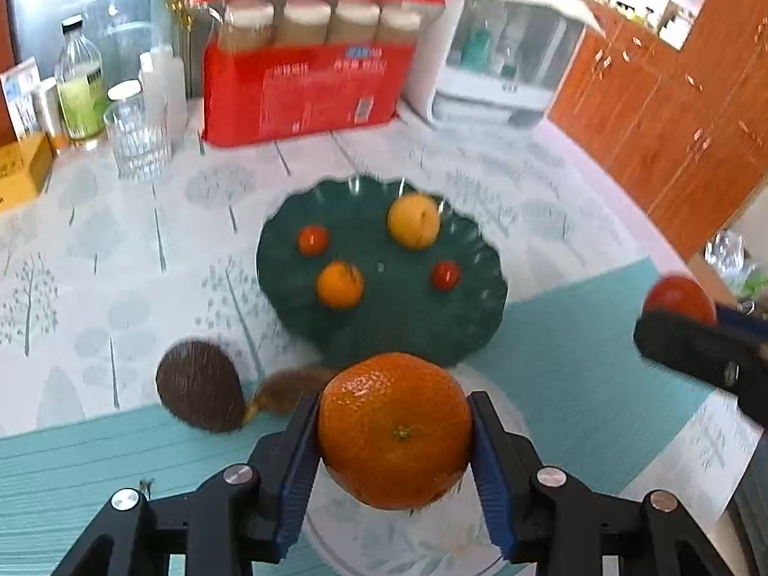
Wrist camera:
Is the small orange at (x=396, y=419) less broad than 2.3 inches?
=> yep
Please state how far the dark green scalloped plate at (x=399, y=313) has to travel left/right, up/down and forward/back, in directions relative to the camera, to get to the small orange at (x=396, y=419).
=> left 0.3 inches, down 0.8 inches and back 10.4 inches
